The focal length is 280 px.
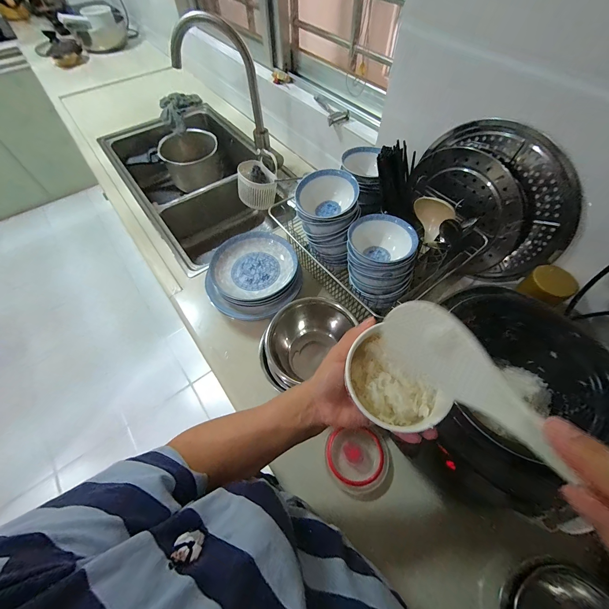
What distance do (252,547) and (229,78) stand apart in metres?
1.540

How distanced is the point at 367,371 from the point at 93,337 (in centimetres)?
201.0

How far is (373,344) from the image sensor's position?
0.280 meters

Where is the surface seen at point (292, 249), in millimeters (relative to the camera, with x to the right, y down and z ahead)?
(-26, -119, 599)

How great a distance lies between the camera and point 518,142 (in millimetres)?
436

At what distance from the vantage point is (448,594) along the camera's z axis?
15.07 inches

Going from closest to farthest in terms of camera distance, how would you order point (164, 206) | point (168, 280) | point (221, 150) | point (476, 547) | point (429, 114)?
point (476, 547) → point (429, 114) → point (168, 280) → point (164, 206) → point (221, 150)

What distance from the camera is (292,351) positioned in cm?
53.8

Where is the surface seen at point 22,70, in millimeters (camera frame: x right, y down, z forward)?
(-1735, -1440, 1721)

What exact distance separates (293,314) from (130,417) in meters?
1.343

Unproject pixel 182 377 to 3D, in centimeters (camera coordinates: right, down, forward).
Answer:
(-62.4, 37.4, 142.5)

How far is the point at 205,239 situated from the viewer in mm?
980

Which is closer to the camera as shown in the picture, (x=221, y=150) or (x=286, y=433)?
(x=286, y=433)

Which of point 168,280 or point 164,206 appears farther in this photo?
point 164,206

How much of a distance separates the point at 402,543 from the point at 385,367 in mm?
336

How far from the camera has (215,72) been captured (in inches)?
46.63

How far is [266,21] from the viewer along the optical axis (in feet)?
2.636

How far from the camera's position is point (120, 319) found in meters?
1.753

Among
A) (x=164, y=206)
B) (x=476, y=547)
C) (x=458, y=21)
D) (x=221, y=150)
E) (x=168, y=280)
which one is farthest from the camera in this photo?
(x=221, y=150)

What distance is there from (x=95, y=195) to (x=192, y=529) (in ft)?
8.931

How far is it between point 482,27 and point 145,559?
2.478 ft

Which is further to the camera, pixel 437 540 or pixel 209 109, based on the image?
pixel 209 109

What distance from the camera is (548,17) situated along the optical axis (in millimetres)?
398
